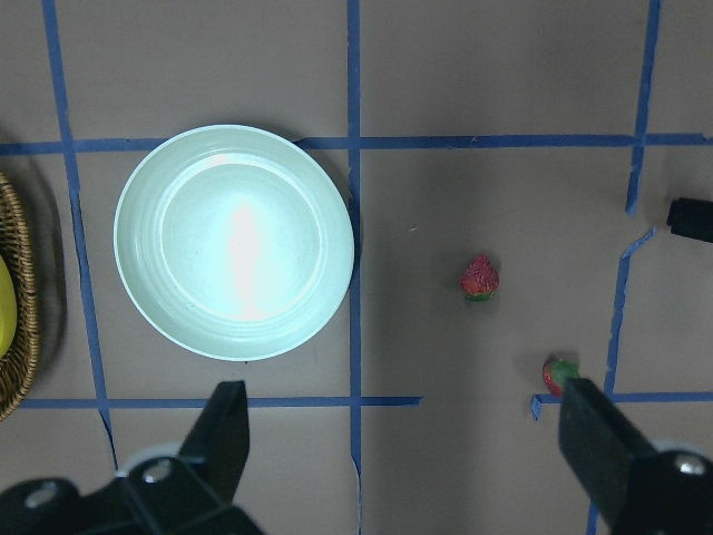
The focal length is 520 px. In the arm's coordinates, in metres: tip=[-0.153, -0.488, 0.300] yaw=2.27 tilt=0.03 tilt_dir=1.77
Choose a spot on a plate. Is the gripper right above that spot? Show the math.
Plate: at (234, 239)
Spot straight below the gripper: (377, 234)
Error right in the image ≈ -0.123 m
Error up in the image ≈ -0.001 m
Image right, in the arm's axes = (cos(yaw), sin(yaw)) = (cos(2.27), sin(2.27)) = (-0.644, 0.765)
Image up, in the arm's axes = (-sin(yaw), cos(yaw)) = (-0.765, -0.644)
Move = error right × image right + error up × image up = -0.123 × (-0.644, 0.765) + (-0.001) × (-0.765, -0.644) = (0.080, -0.093) m
Target = tip + move = (-0.153, -0.488) + (0.080, -0.093) = (-0.073, -0.581) m
Length of the move = √(0.080² + (-0.093)²) = 0.123 m
Lined up (within 0.02 m)? 0.123 ≥ 0.02, so no
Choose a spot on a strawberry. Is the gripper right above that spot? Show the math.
Strawberry: at (479, 281)
Spot straight below the gripper: (377, 234)
Error right in the image ≈ 0.083 m
Error up in the image ≈ -0.038 m
Image right, in the arm's axes = (cos(yaw), sin(yaw)) = (cos(2.27), sin(2.27)) = (-0.644, 0.765)
Image up, in the arm's axes = (-sin(yaw), cos(yaw)) = (-0.765, -0.644)
Move = error right × image right + error up × image up = 0.083 × (-0.644, 0.765) + (-0.038) × (-0.765, -0.644) = (-0.024, 0.088) m
Target = tip + move = (-0.153, -0.488) + (-0.024, 0.088) = (-0.177, -0.400) m
Length of the move = √((-0.024)² + 0.088²) = 0.091 m
Lined up (within 0.02 m)? 0.091 ≥ 0.02, so no
